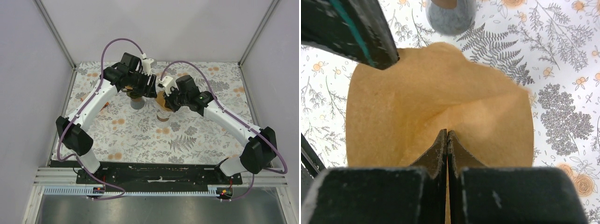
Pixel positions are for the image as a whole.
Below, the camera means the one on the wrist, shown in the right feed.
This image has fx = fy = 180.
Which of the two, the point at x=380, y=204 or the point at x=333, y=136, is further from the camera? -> point at x=333, y=136
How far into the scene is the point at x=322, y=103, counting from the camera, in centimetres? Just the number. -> 33.7
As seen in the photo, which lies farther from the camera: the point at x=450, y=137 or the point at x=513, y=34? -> point at x=513, y=34
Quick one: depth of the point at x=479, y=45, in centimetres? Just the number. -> 33.1
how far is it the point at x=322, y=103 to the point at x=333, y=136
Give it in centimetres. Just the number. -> 6.5
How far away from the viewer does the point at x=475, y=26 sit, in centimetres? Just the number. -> 33.1
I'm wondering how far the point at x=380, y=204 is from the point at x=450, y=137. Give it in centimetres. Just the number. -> 9.8
